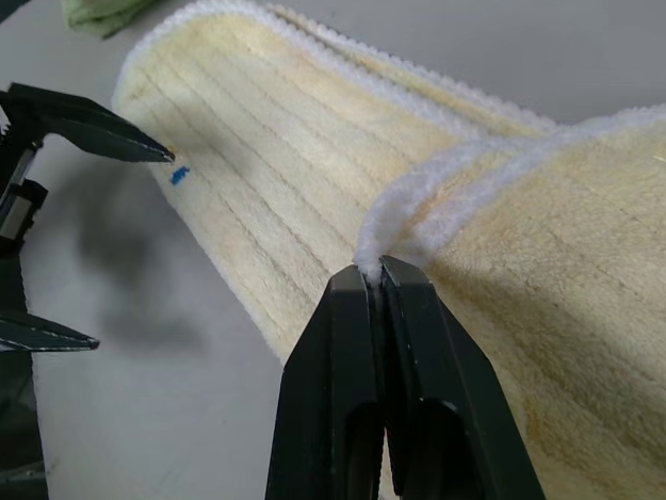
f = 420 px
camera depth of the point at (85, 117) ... 6.5 inches.
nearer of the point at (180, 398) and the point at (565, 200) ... The point at (565, 200).
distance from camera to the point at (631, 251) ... 3.6 inches.
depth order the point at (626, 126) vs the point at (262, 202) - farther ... The point at (262, 202).
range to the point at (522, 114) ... 5.0 inches.
